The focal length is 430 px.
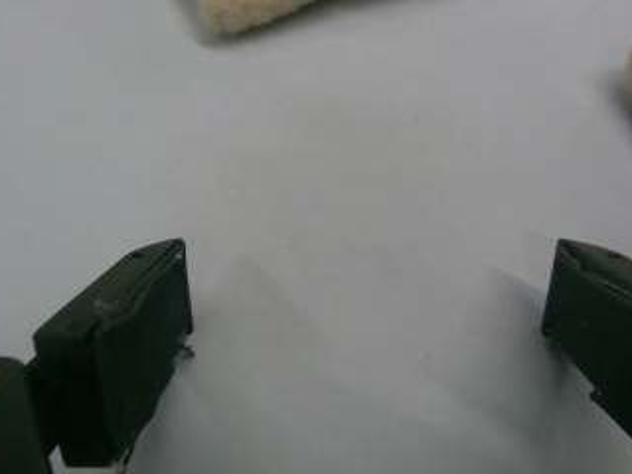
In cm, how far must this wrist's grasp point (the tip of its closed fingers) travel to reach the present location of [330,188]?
2.4

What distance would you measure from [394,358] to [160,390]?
2.03 inches

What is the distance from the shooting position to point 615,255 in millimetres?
80

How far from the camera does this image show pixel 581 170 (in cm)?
12.3

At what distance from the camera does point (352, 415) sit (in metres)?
0.095

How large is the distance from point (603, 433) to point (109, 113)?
0.159 m

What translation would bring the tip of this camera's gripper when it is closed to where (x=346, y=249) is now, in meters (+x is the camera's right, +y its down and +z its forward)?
(-0.005, -0.003, 0.001)

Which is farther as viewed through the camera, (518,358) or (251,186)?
(251,186)

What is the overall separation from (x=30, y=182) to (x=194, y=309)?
0.213ft

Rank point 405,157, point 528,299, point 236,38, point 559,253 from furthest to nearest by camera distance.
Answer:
point 236,38 → point 405,157 → point 528,299 → point 559,253

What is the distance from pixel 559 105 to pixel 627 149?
24mm

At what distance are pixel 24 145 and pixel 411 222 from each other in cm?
11.8

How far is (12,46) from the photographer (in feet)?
0.503

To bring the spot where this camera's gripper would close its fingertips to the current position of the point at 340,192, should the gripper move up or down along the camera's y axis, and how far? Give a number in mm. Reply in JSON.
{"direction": "up", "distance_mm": 19}

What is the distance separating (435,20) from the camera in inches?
6.07

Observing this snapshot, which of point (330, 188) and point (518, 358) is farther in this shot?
point (330, 188)

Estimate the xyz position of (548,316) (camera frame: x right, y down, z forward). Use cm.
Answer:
(5.3, 1.8, 9.6)

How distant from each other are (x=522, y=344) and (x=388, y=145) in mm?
66

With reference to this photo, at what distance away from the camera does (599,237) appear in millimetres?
113

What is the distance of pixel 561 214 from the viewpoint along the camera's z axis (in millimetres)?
117

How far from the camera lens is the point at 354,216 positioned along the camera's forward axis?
4.64 inches

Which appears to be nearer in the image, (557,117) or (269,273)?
(269,273)

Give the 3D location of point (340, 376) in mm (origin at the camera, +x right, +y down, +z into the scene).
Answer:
(6, 32, 99)

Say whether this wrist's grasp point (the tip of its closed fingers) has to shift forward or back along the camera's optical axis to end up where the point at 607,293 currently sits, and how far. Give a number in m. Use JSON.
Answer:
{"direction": "back", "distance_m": 0.042}

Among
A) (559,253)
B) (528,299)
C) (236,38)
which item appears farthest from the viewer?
(236,38)

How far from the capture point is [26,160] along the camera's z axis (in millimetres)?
130

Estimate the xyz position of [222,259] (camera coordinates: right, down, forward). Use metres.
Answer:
(-0.024, 0.006, 0.113)
